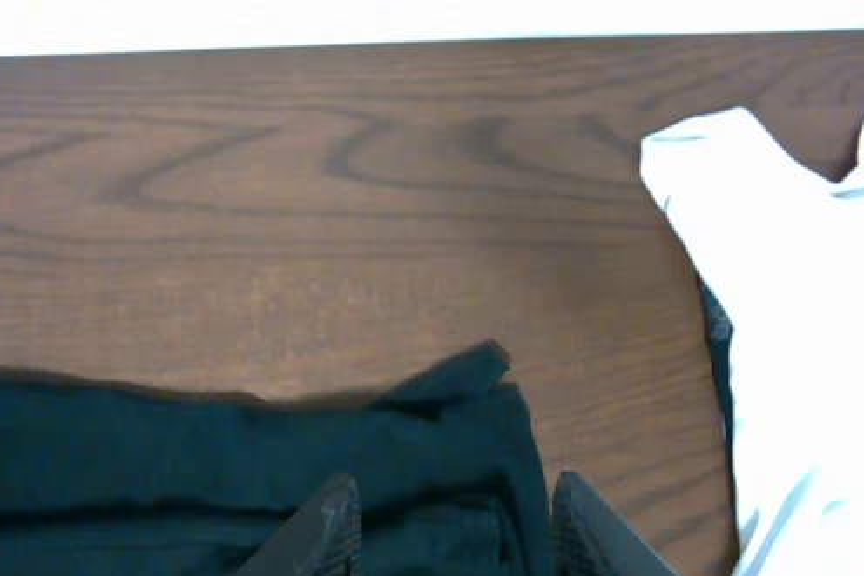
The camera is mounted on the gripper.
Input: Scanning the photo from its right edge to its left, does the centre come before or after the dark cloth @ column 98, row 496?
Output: before
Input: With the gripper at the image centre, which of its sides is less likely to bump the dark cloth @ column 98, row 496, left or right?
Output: right
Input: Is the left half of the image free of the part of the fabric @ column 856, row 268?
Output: yes
